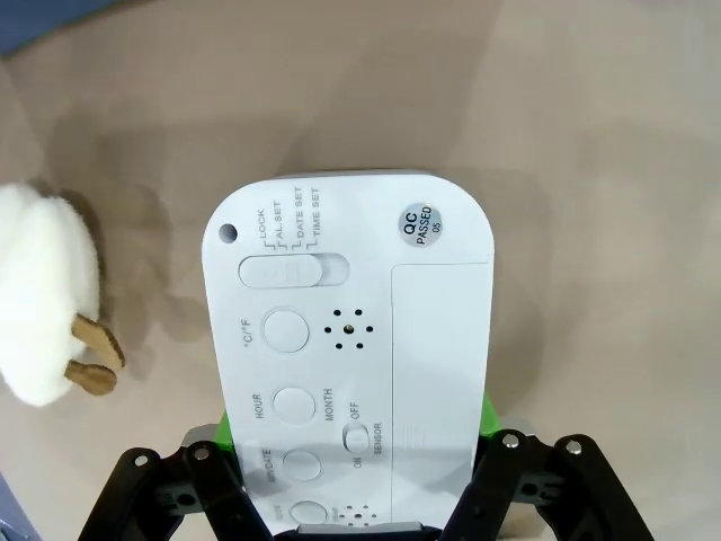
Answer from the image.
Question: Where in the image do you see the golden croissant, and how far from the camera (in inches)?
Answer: not in frame

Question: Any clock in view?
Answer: yes

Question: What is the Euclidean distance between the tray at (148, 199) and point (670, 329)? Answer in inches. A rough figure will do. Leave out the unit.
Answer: tray not found

